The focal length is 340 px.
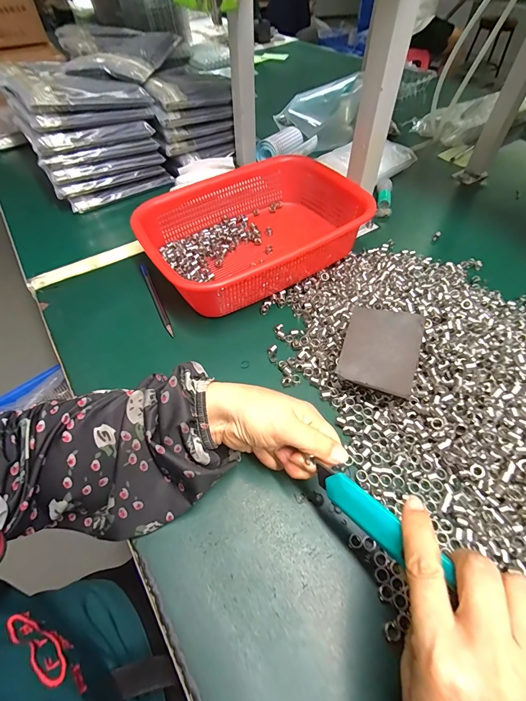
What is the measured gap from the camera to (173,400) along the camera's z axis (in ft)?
0.839

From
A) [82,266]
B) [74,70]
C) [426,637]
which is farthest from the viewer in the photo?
[74,70]

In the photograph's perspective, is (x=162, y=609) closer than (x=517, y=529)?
Yes

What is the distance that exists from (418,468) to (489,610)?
144 mm

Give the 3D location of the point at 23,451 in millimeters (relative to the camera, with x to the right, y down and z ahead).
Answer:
(-180, 76, 253)

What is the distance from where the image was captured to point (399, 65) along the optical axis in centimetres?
36.7

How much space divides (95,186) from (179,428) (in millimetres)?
536

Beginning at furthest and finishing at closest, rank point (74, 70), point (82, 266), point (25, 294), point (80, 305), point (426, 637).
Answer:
point (25, 294) → point (74, 70) → point (82, 266) → point (80, 305) → point (426, 637)

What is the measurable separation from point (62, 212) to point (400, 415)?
63.6cm

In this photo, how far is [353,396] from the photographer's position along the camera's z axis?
342 mm

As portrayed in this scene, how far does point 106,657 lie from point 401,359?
400 mm

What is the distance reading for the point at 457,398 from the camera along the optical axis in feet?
1.023

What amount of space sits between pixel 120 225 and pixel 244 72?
0.347m

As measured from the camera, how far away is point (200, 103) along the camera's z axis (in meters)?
0.590

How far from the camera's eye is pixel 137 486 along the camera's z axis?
0.871 ft

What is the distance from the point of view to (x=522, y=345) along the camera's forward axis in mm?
362

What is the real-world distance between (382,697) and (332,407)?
0.680 ft

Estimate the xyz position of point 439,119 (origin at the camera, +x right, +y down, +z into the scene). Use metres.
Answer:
(0.383, -0.502, 0.730)

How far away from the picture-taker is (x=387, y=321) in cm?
32.8

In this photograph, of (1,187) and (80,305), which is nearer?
(80,305)

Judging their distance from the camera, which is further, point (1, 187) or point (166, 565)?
point (1, 187)

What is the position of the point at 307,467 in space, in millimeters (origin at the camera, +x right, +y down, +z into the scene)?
(33, 88, 252)

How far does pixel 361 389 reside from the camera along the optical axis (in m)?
0.347
